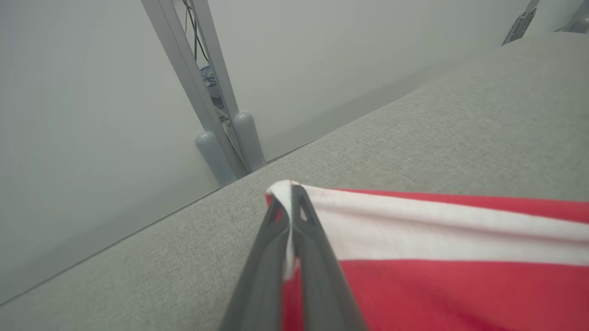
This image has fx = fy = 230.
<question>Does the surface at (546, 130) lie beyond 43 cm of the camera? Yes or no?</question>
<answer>no</answer>
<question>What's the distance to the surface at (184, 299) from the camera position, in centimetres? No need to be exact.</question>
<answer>13 cm</answer>
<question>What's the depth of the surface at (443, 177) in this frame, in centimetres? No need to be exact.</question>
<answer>17 cm</answer>
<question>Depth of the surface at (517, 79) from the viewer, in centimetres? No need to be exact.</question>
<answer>25 cm</answer>
